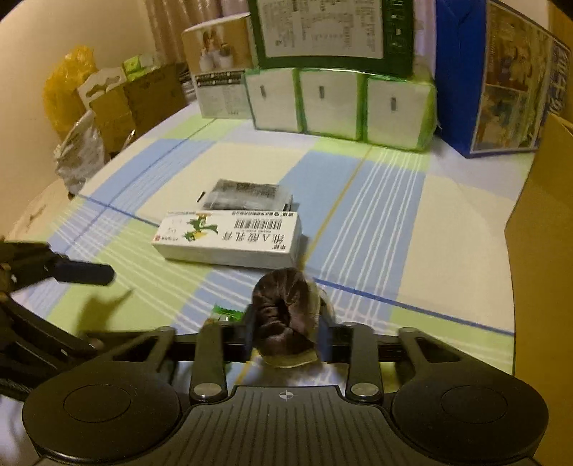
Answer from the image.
How far does the camera sit from point x=219, y=262?
a: 0.11 m
b: 0.06 m
c: 0.22 m
d: 0.03 m
Answer: c
The dark brown gathered scrunchie located at x=286, y=308: less than 0.066 m from camera?
a: No
b: Yes
Answer: a
What's the camera depth reading for point x=155, y=95?
a: 3.39 m
b: 2.23 m
c: 1.46 m
d: 0.96 m
Answer: d
Tell me the distance between the camera and point x=109, y=288.
a: 0.44 m
b: 1.83 m
c: 0.22 m
d: 0.90 m
Answer: c
Which one is less deep in the scene, point x=230, y=117 or point x=135, y=283?
a: point x=135, y=283
b: point x=230, y=117
Answer: a
Please report the distance between the lens and point x=280, y=321.
a: 0.09 m
b: 0.13 m
Answer: b
Can you measure the dark brown gathered scrunchie located at x=286, y=308 to point x=230, y=117?
a: 0.40 m
b: 0.87 m
Answer: a
